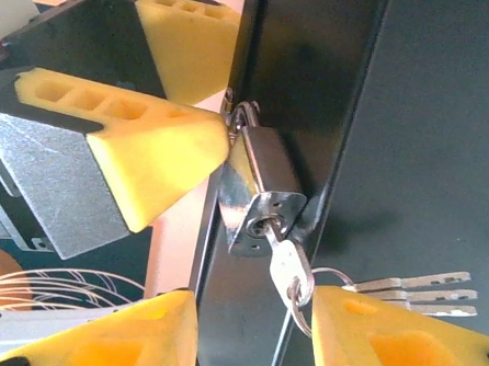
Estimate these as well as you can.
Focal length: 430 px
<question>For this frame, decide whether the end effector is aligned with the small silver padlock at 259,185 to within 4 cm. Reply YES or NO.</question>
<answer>YES</answer>
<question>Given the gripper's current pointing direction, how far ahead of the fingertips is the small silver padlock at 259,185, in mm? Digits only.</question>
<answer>28</answer>
